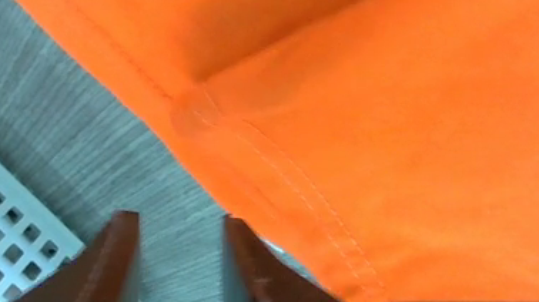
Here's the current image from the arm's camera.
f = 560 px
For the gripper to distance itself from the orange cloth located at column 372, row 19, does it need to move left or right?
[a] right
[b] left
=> b
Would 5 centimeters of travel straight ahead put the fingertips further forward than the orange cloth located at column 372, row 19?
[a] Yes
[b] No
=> a
